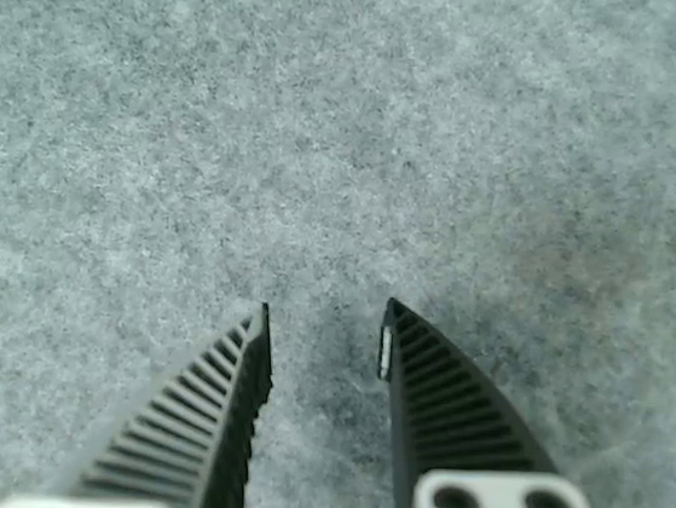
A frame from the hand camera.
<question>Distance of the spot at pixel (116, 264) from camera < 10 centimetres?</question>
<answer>no</answer>
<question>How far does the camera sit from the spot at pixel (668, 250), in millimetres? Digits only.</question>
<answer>168</answer>
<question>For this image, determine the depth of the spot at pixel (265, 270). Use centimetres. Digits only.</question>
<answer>16.2</answer>
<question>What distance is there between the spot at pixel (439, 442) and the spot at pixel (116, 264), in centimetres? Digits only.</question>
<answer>11.2</answer>
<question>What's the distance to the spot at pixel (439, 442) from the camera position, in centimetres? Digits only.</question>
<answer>8.9</answer>
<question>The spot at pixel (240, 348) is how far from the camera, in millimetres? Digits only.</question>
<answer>113</answer>
